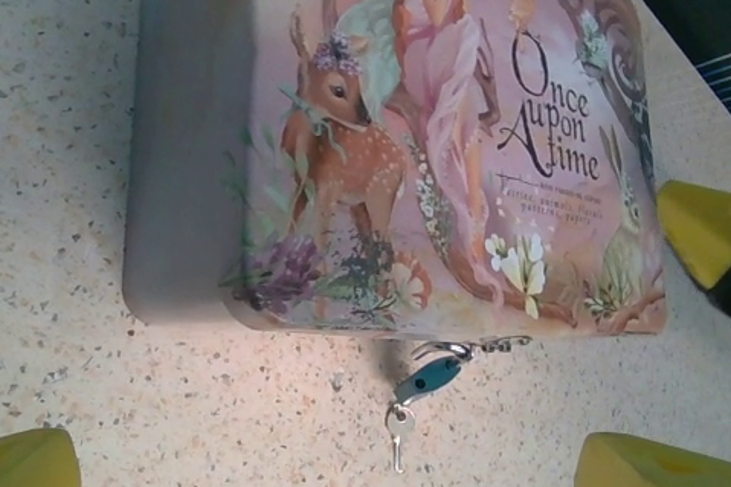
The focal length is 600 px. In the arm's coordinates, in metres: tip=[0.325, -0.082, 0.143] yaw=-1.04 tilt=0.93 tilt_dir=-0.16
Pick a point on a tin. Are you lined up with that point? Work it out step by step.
Tin: pixel (440, 107)
Where the gripper would land if lowered straight down: (64, 408)
Offset right in the image ≈ 0.087 m
Offset up in the image ≈ 0.099 m
Image right, in the arm's axes = (cos(yaw), sin(yaw)) = (cos(-1.04), sin(-1.04)) = (0.506, -0.862)
Image up, in the arm's axes = (-sin(yaw), cos(yaw)) = (0.862, 0.506)
Move = offset right × image right + offset up × image up = 0.087 × (0.506, -0.862) + 0.099 × (0.862, 0.506) = (0.129, -0.025) m
Goal = tip + move = (0.325, -0.082) + (0.129, -0.025) = (0.454, -0.107) m
Length of the move = √(0.129² + (-0.025)²) = 0.131 m
Lined up (within 0.02 m)? 0.131 ≥ 0.02, so no
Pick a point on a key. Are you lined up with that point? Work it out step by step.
Key: pixel (396, 440)
Where the gripper would land if lowered straight down: (64, 408)
Offset right in the image ≈ 0.153 m
Offset up in the image ≈ -0.022 m
Image right, in the arm's axes = (cos(yaw), sin(yaw)) = (cos(-1.04), sin(-1.04)) = (0.506, -0.862)
Image up, in the arm's axes = (-sin(yaw), cos(yaw)) = (0.862, 0.506)
Move = offset right × image right + offset up × image up = 0.153 × (0.506, -0.862) + (-0.022) × (0.862, 0.506) = (0.058, -0.143) m
Goal = tip + move = (0.325, -0.082) + (0.058, -0.143) = (0.383, -0.225) m
Length of the move = √(0.058² + (-0.143)²) = 0.154 m
Lined up (within 0.02 m)? 0.154 ≥ 0.02, so no
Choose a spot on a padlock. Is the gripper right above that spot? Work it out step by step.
Padlock: pixel (428, 374)
Where the gripper would land if lowered straight down: (64, 408)
Offset right in the image ≈ 0.146 m
Offset up in the image ≈ 0.010 m
Image right, in the arm's axes = (cos(yaw), sin(yaw)) = (cos(-1.04), sin(-1.04)) = (0.506, -0.862)
Image up, in the arm's axes = (-sin(yaw), cos(yaw)) = (0.862, 0.506)
Move = offset right × image right + offset up × image up = 0.146 × (0.506, -0.862) + 0.010 × (0.862, 0.506) = (0.082, -0.121) m
Goal = tip + move = (0.325, -0.082) + (0.082, -0.121) = (0.407, -0.203) m
Length of the move = √(0.082² + (-0.121)²) = 0.146 m
Lined up (within 0.02 m)? 0.146 ≥ 0.02, so no
